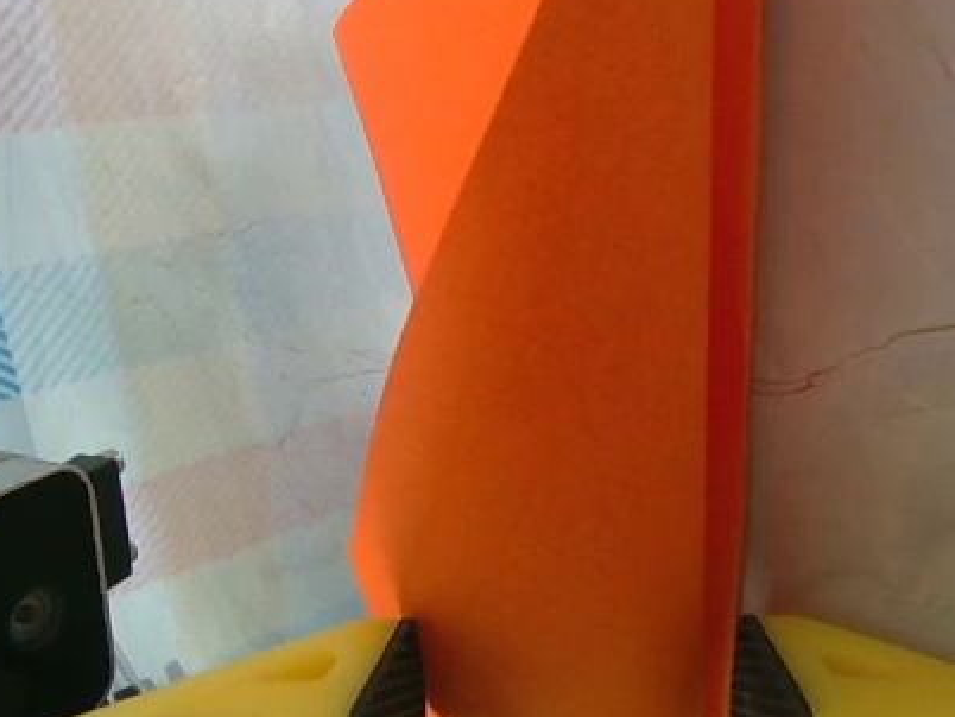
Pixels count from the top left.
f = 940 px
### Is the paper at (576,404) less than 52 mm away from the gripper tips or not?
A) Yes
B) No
A

